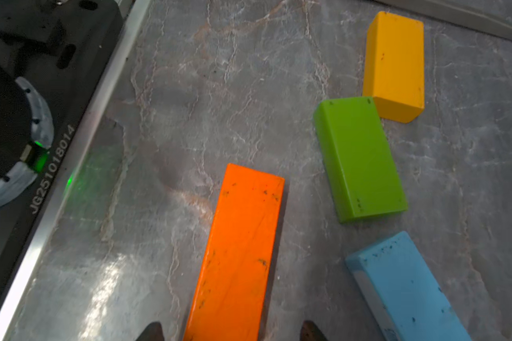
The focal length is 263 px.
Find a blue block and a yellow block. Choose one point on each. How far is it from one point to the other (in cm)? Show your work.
Blue block: at (432, 332), depth ≈ 11.2 cm
Yellow block: at (395, 60), depth ≈ 15.1 cm
Gap in the image plane ≈ 12.7 cm
Depth gap = 15.1 - 11.2 = 3.9 cm
Distance = √(gap in the image plane² + depth gap²) = √(12.7² + 3.9²) = 13.3 cm
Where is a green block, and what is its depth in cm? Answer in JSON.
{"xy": [358, 157], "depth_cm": 13.2}
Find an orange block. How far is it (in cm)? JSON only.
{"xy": [240, 275], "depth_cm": 11.3}
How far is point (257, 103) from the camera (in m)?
0.154
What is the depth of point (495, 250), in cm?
13.9
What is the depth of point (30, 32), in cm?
13.4
